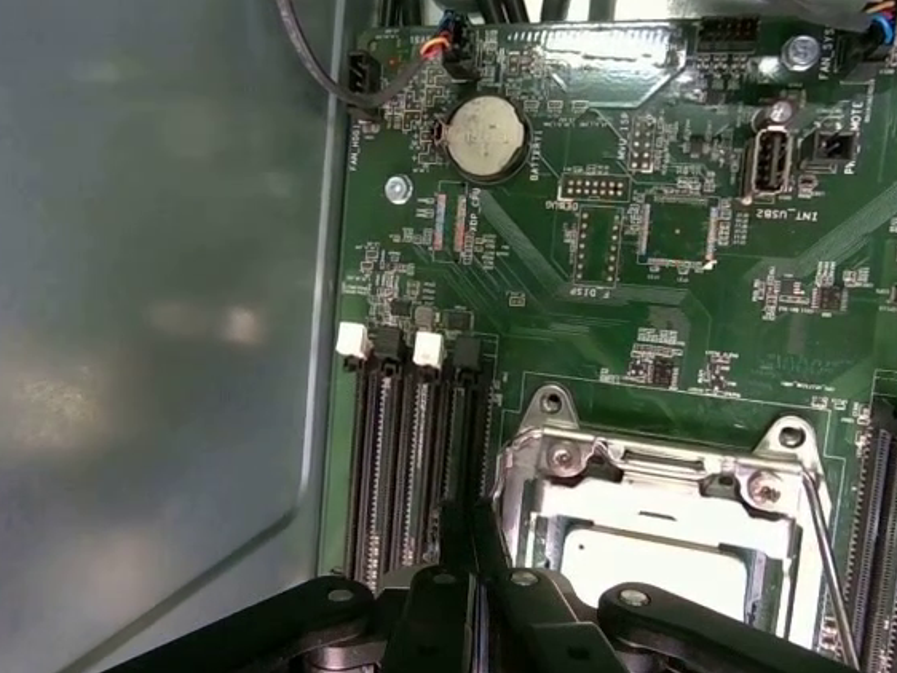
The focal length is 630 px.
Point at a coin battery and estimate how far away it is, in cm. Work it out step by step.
Location: (487, 134)
Endpoints: (467, 100), (507, 179)
Span in the image = sqrt((507 - 467)^2 + (179 - 100)^2) = 89 px
Real span ≈ 2.2 cm
Depth = focal length * real span / span in the image = 630 * 2.2 / 89 = 15.6 cm
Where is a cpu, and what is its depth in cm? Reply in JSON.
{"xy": [667, 547], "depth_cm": 14.8}
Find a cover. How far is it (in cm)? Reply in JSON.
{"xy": [644, 479], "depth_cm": 15.0}
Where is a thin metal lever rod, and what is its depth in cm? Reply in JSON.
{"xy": [830, 573], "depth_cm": 14.2}
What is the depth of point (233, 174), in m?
0.13
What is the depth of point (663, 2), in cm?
16.3
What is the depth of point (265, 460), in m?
0.16
